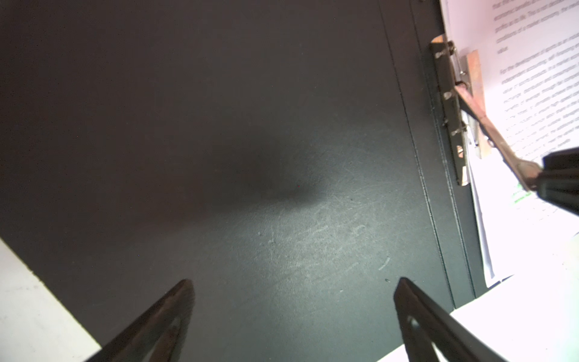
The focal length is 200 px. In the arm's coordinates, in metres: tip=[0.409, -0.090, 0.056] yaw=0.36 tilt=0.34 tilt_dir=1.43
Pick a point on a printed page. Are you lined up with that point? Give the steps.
Printed page: at (523, 34)
Where the gripper would land: (278, 247)
Error right in the picture ≈ 0.170 m
Error up in the picture ≈ 0.134 m
Picture right, in the arm's axes = (cos(yaw), sin(yaw)) = (cos(0.36), sin(0.36)) = (0.936, 0.352)
Picture up, in the arm's axes = (-sin(yaw), cos(yaw)) = (-0.352, 0.936)
Move = error right × picture right + error up × picture up = 0.170 × (0.936, 0.352) + 0.134 × (-0.352, 0.936) = (0.112, 0.185) m
Target = tip + move = (0.409, -0.090) + (0.112, 0.185) = (0.521, 0.095) m
Length of the move = √(0.112² + 0.185²) = 0.216 m
Lined up (within 0.02 m)? 0.216 ≥ 0.02, so no
